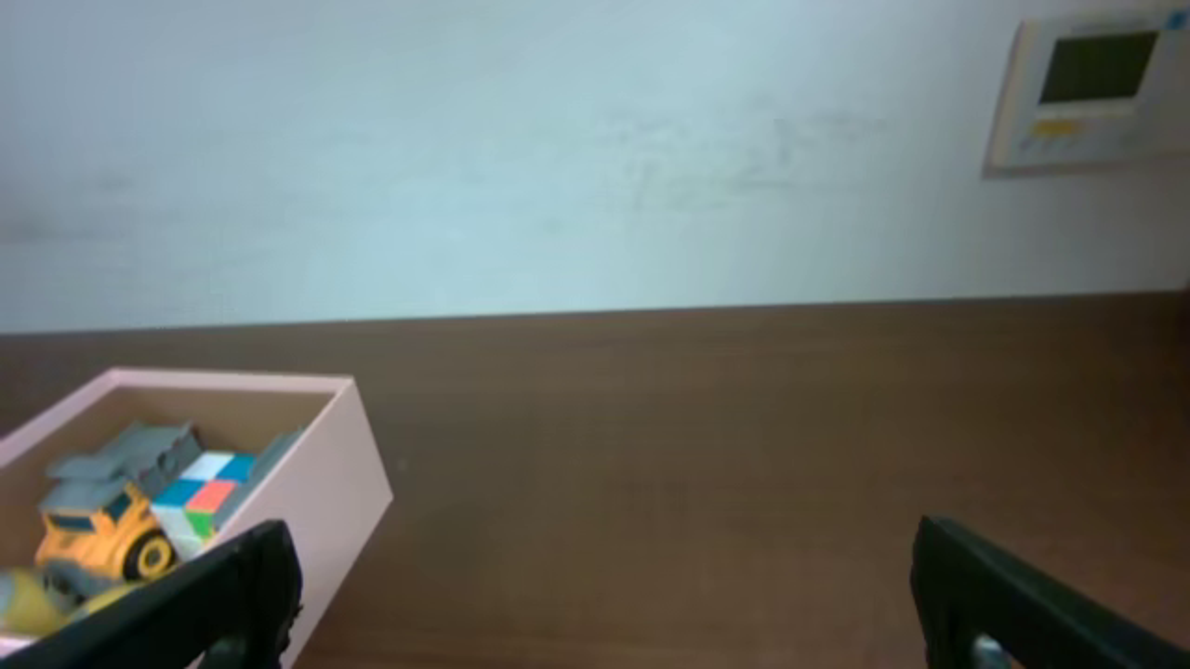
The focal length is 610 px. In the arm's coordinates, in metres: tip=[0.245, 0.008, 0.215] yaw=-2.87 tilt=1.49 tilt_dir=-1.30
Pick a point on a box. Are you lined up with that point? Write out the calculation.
Box: at (324, 491)
Where the gripper would land, going straight down: below the image
Error right in the image: about -0.165 m
Error up in the image: about 0.193 m
Image right, in the arm's axes = (cos(yaw), sin(yaw)) = (cos(-2.87), sin(-2.87)) = (-0.963, -0.268)
Image up, in the arm's axes = (-sin(yaw), cos(yaw)) = (0.268, -0.963)
Move = error right * image right + error up * image up = -0.165 * (-0.963, -0.268) + 0.193 * (0.268, -0.963) = (0.211, -0.142) m
New position = tip + move = (0.245, 0.008) + (0.211, -0.142) = (0.456, -0.134) m
Distance to move = sqrt(0.211^2 + (-0.142)^2) = 0.254 m
Lined up (within 0.02 m)? 0.254 >= 0.02, so no
